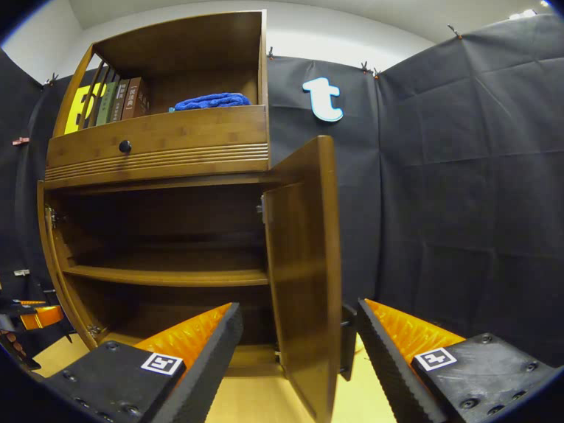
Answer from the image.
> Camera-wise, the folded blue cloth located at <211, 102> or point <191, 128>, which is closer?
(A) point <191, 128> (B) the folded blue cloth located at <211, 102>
A
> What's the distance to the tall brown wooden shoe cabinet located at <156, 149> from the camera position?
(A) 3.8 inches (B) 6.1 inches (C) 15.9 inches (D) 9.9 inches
C
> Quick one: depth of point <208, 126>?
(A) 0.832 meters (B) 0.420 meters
B
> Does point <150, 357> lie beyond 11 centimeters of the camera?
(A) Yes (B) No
B
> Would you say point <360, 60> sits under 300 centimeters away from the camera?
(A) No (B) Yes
B
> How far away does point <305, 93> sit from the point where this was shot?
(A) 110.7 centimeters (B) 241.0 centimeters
A
